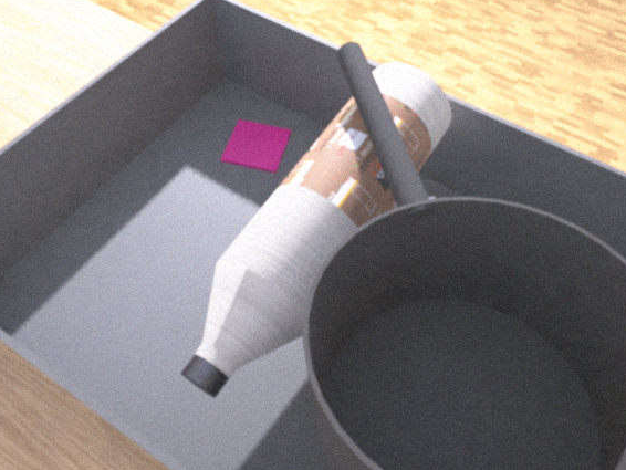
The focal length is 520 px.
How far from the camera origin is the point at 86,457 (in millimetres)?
435

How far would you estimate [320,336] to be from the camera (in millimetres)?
337

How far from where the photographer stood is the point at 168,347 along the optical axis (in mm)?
484

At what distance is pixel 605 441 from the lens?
334mm

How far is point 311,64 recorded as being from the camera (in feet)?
1.885

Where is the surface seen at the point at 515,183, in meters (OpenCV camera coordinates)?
(0.207, -0.053, 0.530)

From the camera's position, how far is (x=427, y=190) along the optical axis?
58.9 cm

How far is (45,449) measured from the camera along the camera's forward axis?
0.438 metres

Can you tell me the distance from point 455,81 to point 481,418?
1403 mm

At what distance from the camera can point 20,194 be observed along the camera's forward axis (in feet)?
1.612

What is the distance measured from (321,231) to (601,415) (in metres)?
0.227

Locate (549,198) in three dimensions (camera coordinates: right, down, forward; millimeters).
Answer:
(236, -36, 520)

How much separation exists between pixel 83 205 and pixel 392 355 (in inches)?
14.71

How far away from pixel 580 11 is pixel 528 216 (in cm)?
181.6

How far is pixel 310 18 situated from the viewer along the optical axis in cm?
174.0

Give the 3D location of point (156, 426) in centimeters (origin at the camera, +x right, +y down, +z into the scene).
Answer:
(-13.3, 16.3, 44.6)

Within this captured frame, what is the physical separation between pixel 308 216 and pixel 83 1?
23.61 inches

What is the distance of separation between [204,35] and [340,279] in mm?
396

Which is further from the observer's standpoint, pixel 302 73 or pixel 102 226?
pixel 302 73
